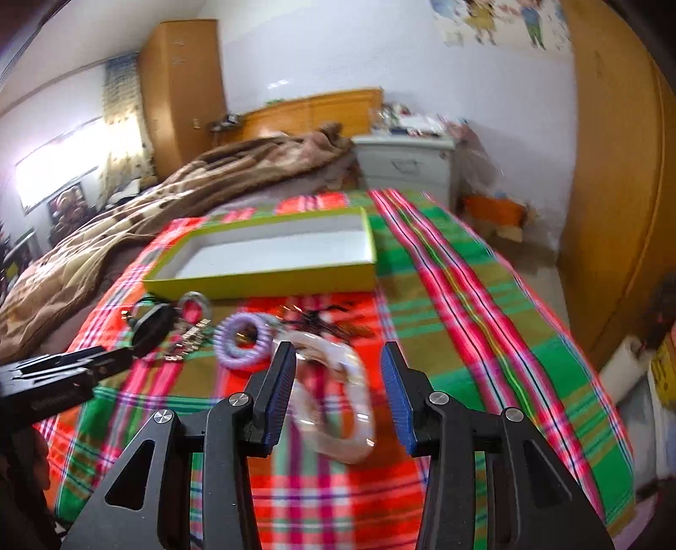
<question>I'd like the distance from the camera to point (339,505). In cm, please.</question>
<answer>It's about 10.2cm away.</answer>
<question>Compare the depth of point (487,428) and point (351,247). Which is farther?</question>
<answer>I think point (351,247).</answer>
<question>Camera-to-point (454,236) range, in cm?</question>
<answer>It's about 32.5cm away.</answer>
